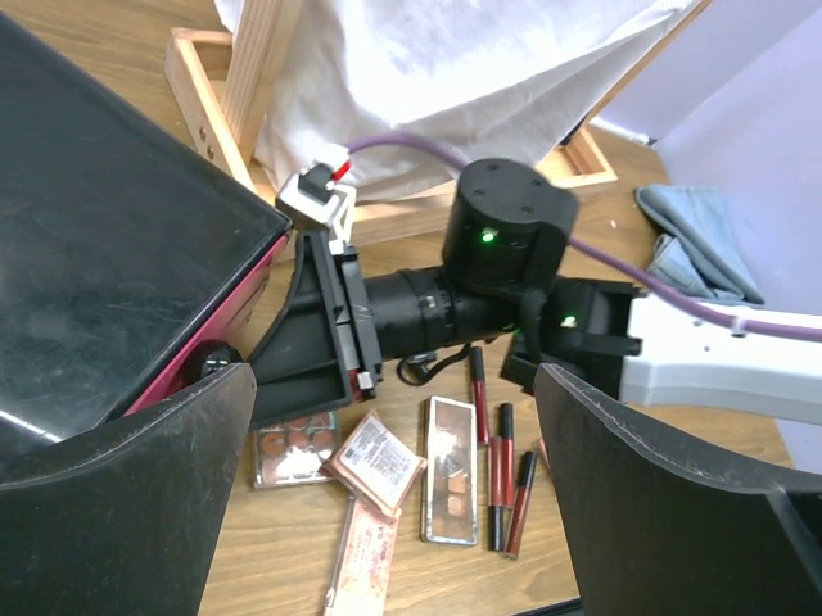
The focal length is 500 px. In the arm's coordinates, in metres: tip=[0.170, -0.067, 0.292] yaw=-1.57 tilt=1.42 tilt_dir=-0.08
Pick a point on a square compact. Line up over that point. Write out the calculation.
Square compact: at (376, 460)
Spot straight below the gripper: (300, 452)
Offset right in the picture ≈ 0.107 m
Offset up in the picture ≈ 0.044 m
Picture right, in the arm's axes = (cos(yaw), sin(yaw)) = (cos(-1.57), sin(-1.57)) = (0.001, -1.000)
Picture up, in the arm's axes = (-sin(yaw), cos(yaw)) = (1.000, 0.001)
Move = offset right × picture right + offset up × picture up = 0.107 × (0.001, -1.000) + 0.044 × (1.000, 0.001) = (0.044, -0.107) m
Target = tip + move = (0.170, -0.067) + (0.044, -0.107) = (0.214, -0.174) m
Length of the move = √(0.044² + (-0.107)²) = 0.116 m
Lined up before moving (within 0.02 m)? 0.116 ≥ 0.02, so no
